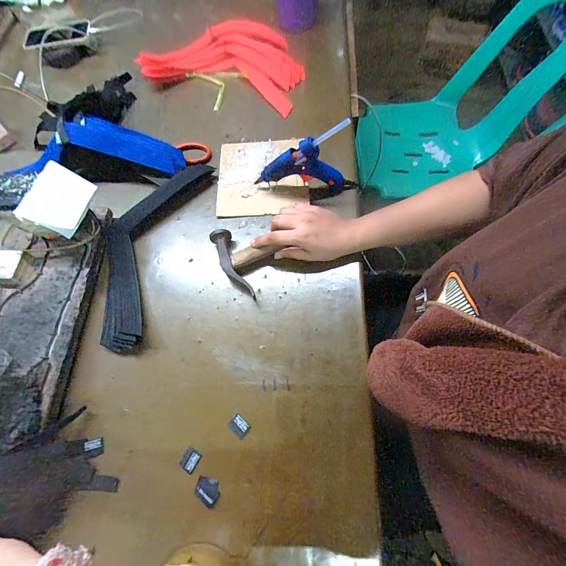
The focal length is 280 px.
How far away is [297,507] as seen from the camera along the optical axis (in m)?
0.319

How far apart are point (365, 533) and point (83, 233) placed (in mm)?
546

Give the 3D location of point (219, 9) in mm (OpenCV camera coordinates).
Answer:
(-171, -737, 755)

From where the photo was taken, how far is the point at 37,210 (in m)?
0.348

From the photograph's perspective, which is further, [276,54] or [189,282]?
[276,54]

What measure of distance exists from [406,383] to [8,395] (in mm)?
448

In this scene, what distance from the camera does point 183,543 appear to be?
31.4cm

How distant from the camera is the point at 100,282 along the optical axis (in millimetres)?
420

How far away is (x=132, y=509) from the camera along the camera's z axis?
0.331 metres

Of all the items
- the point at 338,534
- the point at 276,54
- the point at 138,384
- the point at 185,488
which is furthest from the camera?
the point at 276,54

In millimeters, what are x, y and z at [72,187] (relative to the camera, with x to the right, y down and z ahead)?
(-290, -131, 385)

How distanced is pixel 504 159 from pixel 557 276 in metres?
0.225

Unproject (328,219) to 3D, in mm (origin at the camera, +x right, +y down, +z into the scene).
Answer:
(64, -89, 395)

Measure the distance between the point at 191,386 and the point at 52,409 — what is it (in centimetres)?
17.0

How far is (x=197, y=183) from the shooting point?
49.3 centimetres

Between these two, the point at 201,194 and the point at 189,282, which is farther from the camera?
the point at 201,194

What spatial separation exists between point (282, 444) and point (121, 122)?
69.5cm

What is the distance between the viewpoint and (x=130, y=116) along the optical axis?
594 millimetres

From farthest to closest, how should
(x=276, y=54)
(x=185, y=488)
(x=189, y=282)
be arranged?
(x=276, y=54)
(x=189, y=282)
(x=185, y=488)

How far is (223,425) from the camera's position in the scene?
1.166 feet

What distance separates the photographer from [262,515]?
320 mm

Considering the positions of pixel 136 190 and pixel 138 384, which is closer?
pixel 138 384

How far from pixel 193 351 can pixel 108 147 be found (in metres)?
0.361
